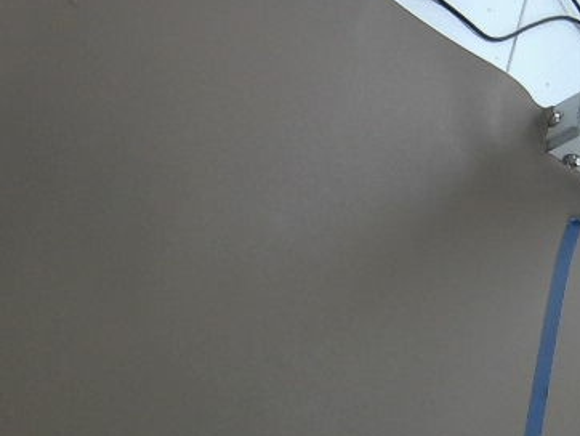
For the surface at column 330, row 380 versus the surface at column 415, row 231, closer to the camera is the surface at column 330, row 380.
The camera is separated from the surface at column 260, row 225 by 0.319 m.
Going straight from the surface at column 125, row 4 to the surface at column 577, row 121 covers 0.244 m.
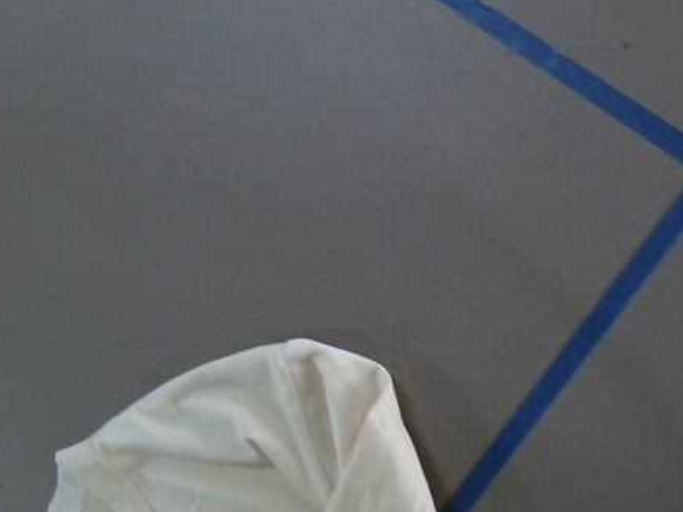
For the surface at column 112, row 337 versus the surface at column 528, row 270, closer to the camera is the surface at column 528, row 270.
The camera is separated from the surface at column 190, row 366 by 0.346 m.
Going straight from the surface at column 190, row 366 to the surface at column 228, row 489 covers 0.060 m.
